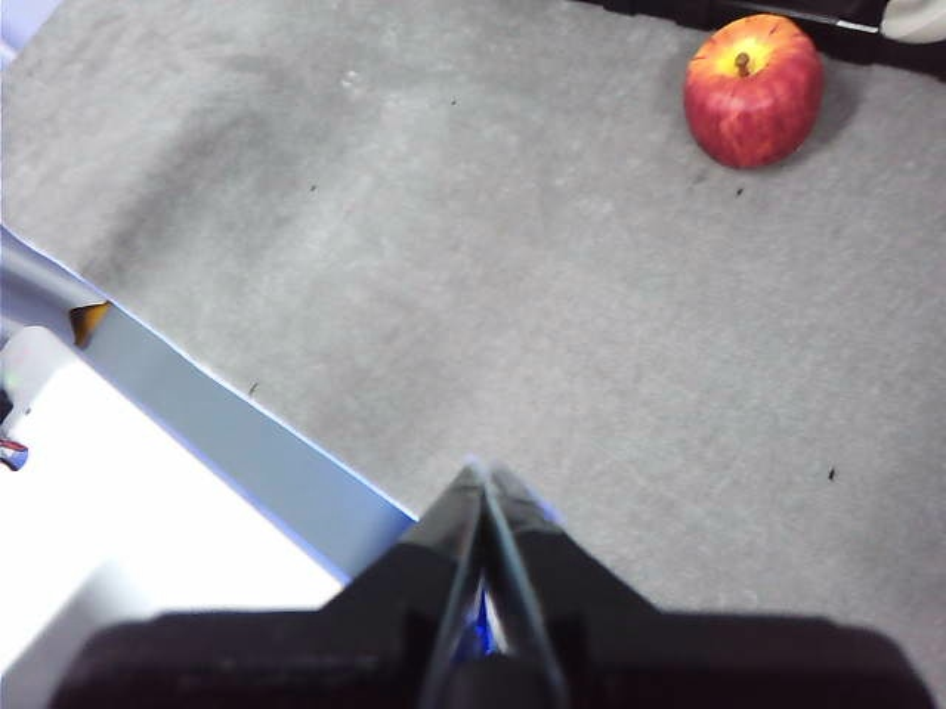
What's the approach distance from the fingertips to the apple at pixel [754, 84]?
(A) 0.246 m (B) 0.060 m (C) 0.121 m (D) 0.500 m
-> (A) 0.246 m
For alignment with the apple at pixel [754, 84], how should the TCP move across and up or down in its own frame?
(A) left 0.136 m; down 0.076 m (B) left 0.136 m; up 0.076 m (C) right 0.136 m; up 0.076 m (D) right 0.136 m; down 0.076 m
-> (C) right 0.136 m; up 0.076 m
